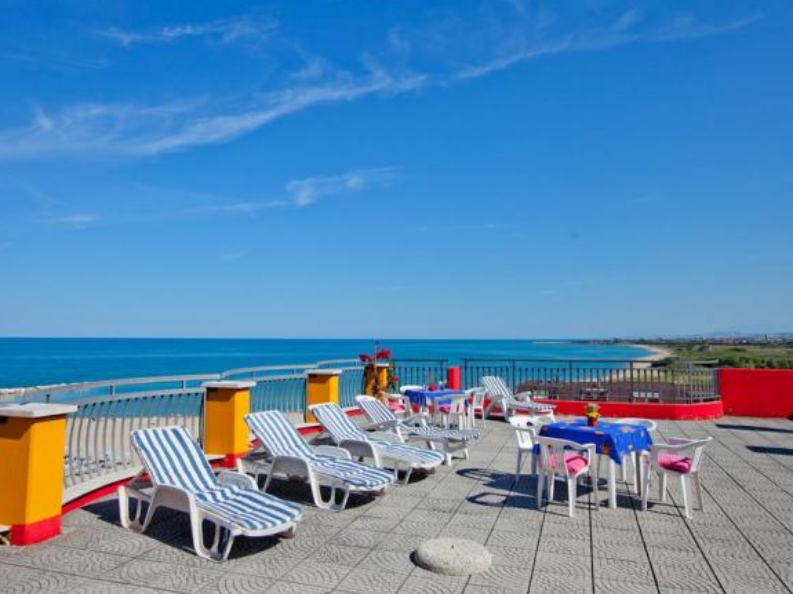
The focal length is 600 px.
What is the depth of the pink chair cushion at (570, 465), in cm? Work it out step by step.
Edge pixels: (547, 461), (588, 465)
Actual size ≈ 41.5 cm
Size in the image = sqrt((588 - 547)^2 + (465 - 461)^2) = 41 px
Depth = focal length * actual size / size in the image = 600 * 41.5 / 41 = 607.3 cm
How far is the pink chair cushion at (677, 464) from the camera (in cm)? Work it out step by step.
Edge pixels: (657, 460), (692, 465)
Actual size ≈ 35.0 cm
Size in the image = sqrt((692 - 657)^2 + (465 - 460)^2) = 35 px
Depth = focal length * actual size / size in the image = 600 * 35.0 / 35 = 600.0 cm
